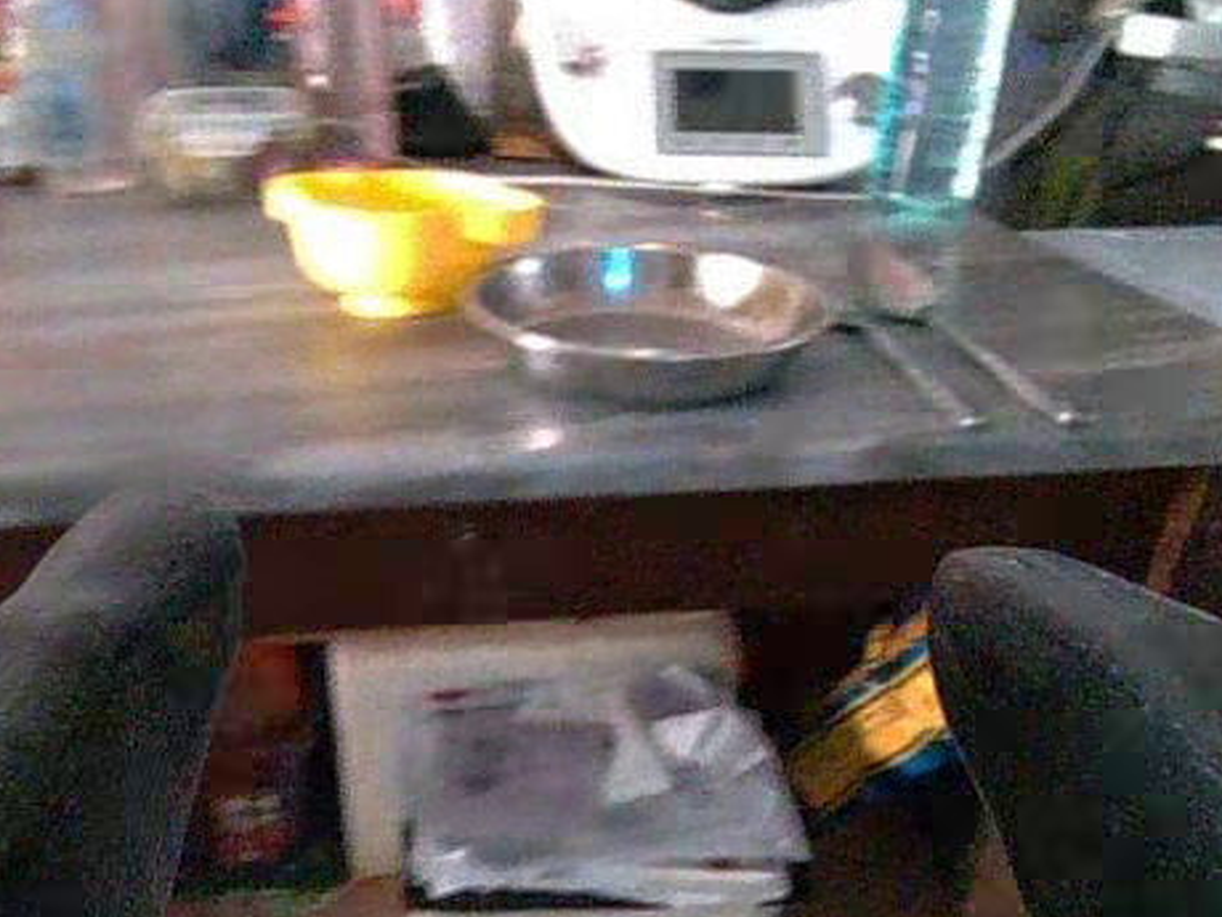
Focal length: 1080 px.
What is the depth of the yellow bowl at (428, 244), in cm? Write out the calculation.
Physical span ~ 11.5 cm
Edge pixels: (290, 244), (524, 244)
Span in pixels = 524 - 290 = 234 px
Depth = focal length * physical span / span in pixels = 1080 * 11.5 / 234 = 53.1 cm
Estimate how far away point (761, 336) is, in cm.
49.4
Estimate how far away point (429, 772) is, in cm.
90.1
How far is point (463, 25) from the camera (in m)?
0.903
